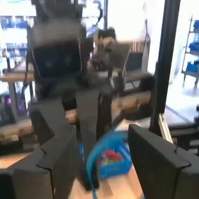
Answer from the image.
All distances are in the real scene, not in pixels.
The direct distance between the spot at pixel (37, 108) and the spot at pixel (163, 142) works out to 4.4 inches.
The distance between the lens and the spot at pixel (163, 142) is 3.2 inches.
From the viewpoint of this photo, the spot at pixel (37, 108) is 6.1 inches away.
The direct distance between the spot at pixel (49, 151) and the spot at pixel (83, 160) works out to 2.5 inches.
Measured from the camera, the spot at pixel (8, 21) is 142.1 inches away.
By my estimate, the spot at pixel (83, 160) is 5.0 inches from the camera.
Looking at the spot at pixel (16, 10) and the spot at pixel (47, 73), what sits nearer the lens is the spot at pixel (47, 73).
